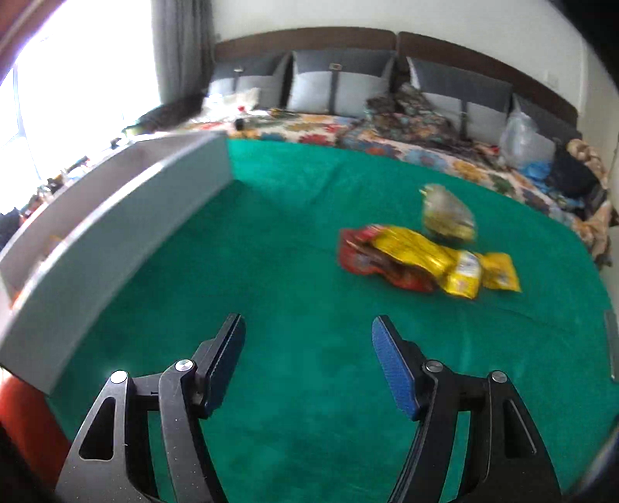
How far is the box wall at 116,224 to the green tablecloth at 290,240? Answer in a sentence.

The distance separating the box wall at 116,224 and the green tablecloth at 290,240 is roughly 22.4 cm.

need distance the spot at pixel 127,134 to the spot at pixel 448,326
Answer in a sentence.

In the real scene, the spot at pixel 127,134 and the spot at pixel 448,326 are separated by 196.0 cm, point to point.

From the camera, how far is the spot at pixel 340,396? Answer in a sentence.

From the viewpoint of this photo, the spot at pixel 340,396 is 16.1 cm away.

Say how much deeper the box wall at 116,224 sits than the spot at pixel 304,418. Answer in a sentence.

How much farther the box wall at 116,224 is than the spot at pixel 304,418 from the camera: 7.1 cm.

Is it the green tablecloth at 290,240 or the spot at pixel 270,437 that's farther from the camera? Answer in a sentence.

Of the pair the green tablecloth at 290,240 and the spot at pixel 270,437, the one farther out is the green tablecloth at 290,240.

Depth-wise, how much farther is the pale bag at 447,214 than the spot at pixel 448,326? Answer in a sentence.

The depth gap between the spot at pixel 448,326 and the farther pale bag at 447,214 is 6.6 cm.

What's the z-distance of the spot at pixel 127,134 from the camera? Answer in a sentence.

From the lens, the spot at pixel 127,134 is about 117.6 cm away.

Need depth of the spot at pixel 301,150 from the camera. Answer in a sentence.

In this image, the depth of the spot at pixel 301,150 is roughly 51.4 cm.

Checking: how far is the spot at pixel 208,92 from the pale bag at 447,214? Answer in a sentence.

The distance from the spot at pixel 208,92 to the pale bag at 447,214 is 170.9 cm.

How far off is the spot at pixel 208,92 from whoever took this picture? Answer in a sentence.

The spot at pixel 208,92 lies at roughly 126.8 cm from the camera.

